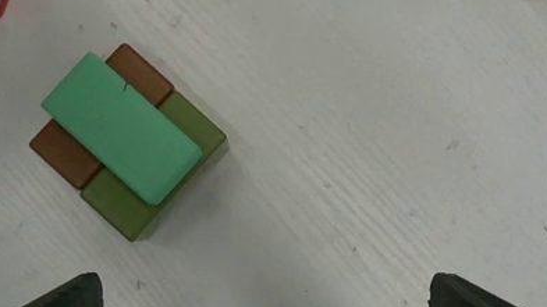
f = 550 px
Q: Compared to the olive block at (125, 213), which way vertically is the brown block at (60, 152) in the image, down or up?
A: Up.
Q: State whether the gripper appears to the left or right of the brown block at (60, 152) in the photo.
A: Right.
Q: In the camera image, which side of the hand is the olive block at (125, 213) on: right or left?
A: Left.
